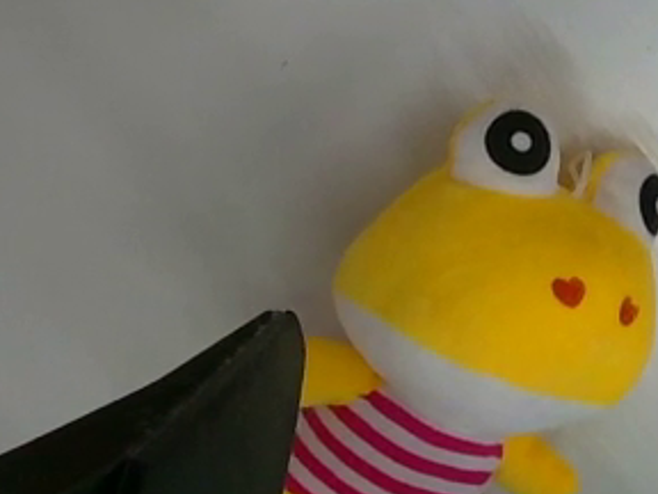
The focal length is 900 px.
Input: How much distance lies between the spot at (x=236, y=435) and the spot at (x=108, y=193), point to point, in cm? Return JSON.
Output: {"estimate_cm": 29.4}
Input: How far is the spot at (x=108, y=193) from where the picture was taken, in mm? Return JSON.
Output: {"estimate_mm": 396}
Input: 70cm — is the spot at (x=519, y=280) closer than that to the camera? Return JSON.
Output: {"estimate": true}
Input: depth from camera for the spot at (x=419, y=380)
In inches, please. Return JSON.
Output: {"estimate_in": 12.2}
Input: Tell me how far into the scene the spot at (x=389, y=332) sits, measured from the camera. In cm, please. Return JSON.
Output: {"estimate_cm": 30.7}
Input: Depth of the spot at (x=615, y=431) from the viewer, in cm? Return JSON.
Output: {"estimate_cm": 37.8}
